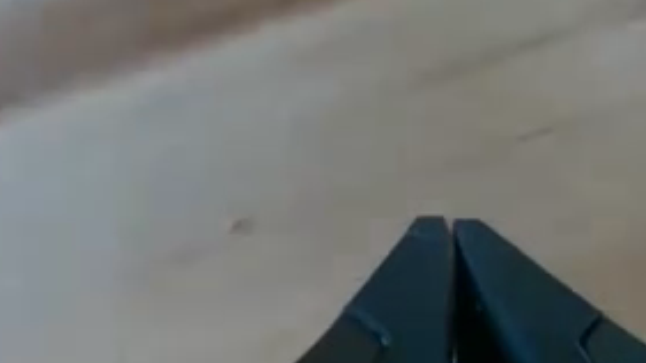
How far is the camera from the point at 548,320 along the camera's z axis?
0.230ft

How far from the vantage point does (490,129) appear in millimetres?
118

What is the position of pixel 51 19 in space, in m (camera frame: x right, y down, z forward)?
(-0.043, -0.026, 0.121)

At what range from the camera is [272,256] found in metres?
0.13

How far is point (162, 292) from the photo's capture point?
130 millimetres

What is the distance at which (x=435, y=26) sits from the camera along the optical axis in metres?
0.12

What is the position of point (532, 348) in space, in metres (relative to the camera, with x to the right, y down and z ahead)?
(0.018, 0.015, 0.065)

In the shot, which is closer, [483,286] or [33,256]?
[483,286]

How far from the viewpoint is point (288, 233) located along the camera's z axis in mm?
125

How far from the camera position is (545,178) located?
0.12 m

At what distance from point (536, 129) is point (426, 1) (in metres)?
0.03

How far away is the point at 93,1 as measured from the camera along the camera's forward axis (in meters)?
0.12

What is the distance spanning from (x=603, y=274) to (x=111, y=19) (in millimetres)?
90

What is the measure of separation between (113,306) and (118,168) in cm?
2.4

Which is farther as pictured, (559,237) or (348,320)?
(559,237)

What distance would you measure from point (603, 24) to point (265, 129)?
0.06m

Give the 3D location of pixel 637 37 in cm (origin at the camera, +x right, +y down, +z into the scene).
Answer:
(4.9, -2.3, 11.2)

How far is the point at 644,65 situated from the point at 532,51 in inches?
0.71

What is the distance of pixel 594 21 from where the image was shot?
0.11 meters

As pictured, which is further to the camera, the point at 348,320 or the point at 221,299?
the point at 221,299

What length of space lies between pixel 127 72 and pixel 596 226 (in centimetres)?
8.0
